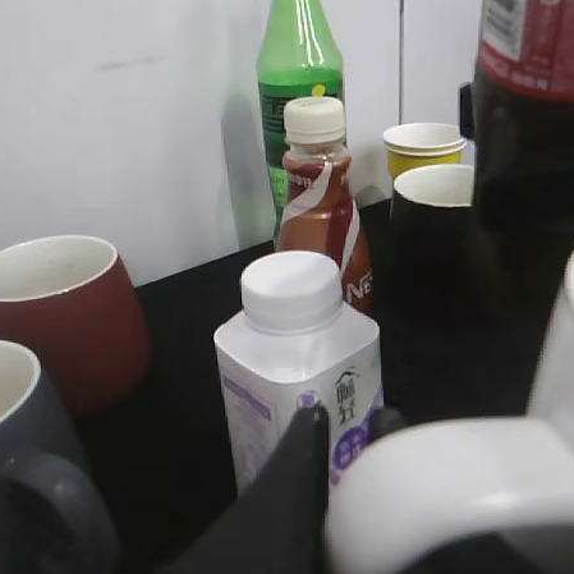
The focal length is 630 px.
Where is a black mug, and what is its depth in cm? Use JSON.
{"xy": [436, 243], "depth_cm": 40.1}
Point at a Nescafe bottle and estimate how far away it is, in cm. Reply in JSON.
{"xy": [320, 205], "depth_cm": 33.2}
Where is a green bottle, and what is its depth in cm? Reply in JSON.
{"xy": [298, 77], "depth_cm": 41.7}
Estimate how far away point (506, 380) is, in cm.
36.0
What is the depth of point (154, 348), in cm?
40.5
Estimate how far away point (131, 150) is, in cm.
44.9
